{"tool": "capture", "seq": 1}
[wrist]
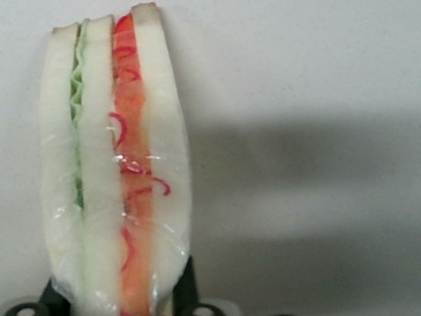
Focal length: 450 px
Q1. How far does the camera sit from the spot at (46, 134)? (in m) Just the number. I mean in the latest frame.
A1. 0.141

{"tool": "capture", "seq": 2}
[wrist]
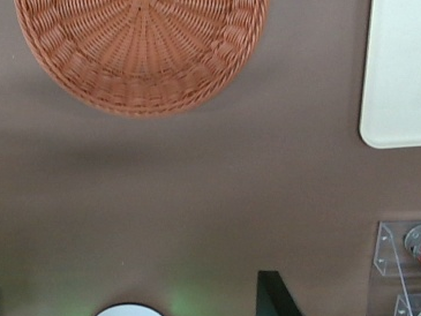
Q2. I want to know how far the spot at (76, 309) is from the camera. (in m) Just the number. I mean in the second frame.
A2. 0.733

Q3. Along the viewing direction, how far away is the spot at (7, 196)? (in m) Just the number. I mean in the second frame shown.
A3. 0.639

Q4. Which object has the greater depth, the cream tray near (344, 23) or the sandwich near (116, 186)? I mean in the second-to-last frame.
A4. cream tray

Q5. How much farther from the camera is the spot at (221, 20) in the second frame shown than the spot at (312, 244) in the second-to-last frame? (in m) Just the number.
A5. 0.338

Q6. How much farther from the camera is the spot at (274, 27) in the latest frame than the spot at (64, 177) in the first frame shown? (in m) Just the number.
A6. 0.447

